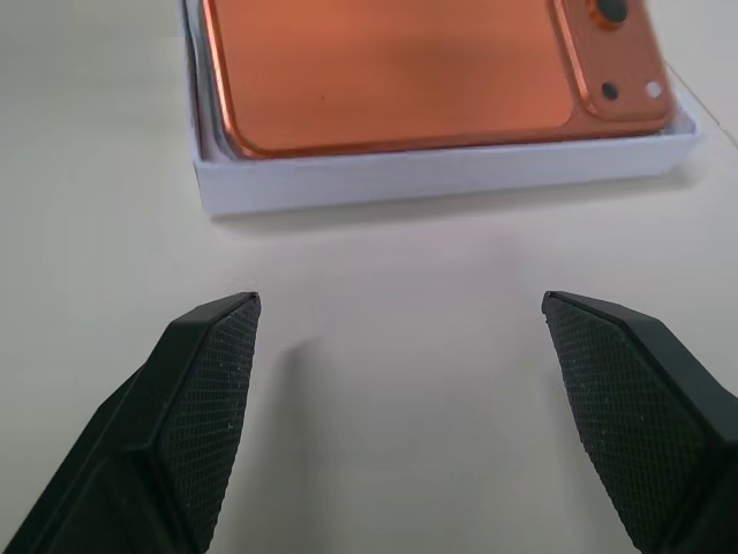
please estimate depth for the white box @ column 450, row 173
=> 14.6 cm
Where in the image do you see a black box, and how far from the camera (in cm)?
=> I can't find the black box in this picture.
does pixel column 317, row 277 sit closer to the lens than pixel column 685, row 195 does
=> yes
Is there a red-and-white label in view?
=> no
